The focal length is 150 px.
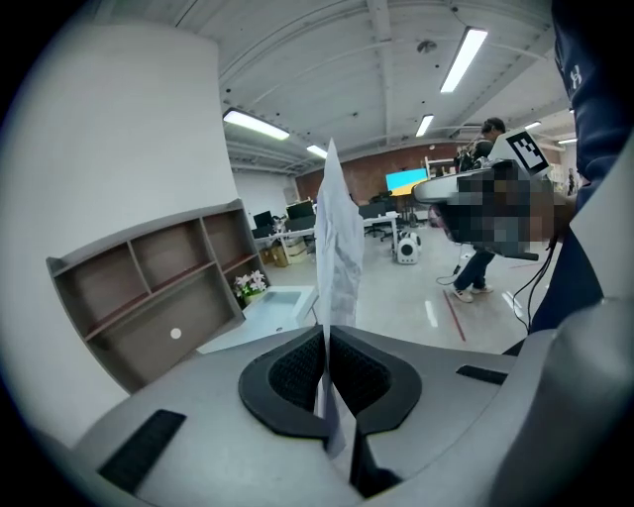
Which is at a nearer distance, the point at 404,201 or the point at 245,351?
the point at 245,351

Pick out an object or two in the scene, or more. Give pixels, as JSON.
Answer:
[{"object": "sheet", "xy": [337, 249]}]

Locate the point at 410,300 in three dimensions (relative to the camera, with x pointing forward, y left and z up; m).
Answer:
(1.499, -0.985, -0.532)

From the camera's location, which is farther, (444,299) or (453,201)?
(444,299)

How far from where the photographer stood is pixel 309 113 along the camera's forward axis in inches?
85.36

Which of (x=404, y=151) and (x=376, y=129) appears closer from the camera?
(x=376, y=129)

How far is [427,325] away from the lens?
3.694 feet

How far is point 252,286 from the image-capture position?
0.760 meters

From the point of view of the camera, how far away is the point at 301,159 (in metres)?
4.409

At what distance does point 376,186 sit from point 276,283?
438.2cm

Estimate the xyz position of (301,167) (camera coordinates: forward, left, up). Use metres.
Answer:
(5.081, 0.766, 3.155)

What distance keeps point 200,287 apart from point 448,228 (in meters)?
0.930

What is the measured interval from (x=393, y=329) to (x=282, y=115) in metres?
3.518

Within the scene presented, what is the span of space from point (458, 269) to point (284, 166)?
5.479 m

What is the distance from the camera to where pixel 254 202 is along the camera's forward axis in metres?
4.163

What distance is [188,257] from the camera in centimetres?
58.7

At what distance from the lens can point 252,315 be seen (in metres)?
0.727

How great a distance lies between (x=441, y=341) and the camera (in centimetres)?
92.5
